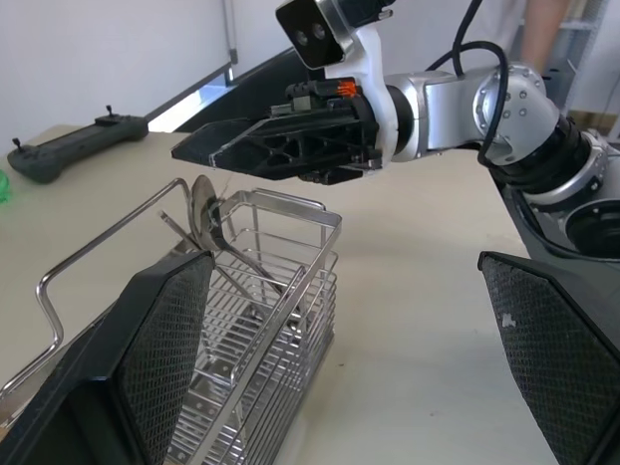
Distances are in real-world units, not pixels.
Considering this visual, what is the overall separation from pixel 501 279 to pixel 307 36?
182 millimetres

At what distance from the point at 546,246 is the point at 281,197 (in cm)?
21.7

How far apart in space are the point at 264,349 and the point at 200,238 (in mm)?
72

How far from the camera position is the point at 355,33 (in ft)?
0.70

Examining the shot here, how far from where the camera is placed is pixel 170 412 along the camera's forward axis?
0.07 meters

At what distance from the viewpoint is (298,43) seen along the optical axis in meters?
0.23

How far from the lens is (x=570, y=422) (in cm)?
6.7

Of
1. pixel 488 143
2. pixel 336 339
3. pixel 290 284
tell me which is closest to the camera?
pixel 290 284

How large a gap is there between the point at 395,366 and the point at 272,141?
21.9 cm

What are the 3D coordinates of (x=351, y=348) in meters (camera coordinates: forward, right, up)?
(0.337, 0.035, -0.100)

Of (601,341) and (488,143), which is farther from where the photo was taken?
(488,143)

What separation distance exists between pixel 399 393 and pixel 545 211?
0.18 meters

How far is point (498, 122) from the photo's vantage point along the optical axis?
0.818 ft

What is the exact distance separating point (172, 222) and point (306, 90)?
107 millimetres

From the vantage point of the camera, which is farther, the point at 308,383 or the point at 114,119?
the point at 114,119

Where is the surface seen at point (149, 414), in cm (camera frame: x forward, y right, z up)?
(6.5, -2.7, -3.1)

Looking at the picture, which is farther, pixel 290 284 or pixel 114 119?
pixel 114 119

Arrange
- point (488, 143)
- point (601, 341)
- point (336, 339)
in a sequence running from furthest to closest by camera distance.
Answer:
point (336, 339) > point (488, 143) > point (601, 341)

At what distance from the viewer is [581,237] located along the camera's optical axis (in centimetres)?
29.3

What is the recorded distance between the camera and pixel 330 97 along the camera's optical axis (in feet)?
0.73

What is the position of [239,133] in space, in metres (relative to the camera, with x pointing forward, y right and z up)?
(0.197, -0.035, 0.049)

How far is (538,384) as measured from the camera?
7.7 centimetres

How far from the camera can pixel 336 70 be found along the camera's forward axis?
0.23 metres
